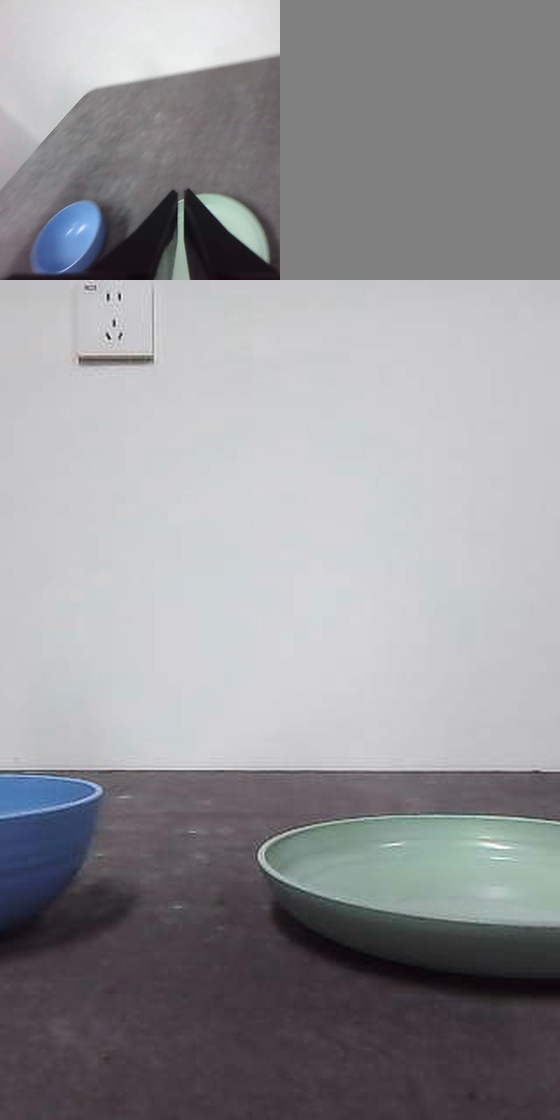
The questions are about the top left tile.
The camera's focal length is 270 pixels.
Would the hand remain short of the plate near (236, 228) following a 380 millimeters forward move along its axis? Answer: No.
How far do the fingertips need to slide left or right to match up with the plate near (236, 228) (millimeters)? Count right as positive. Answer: +83
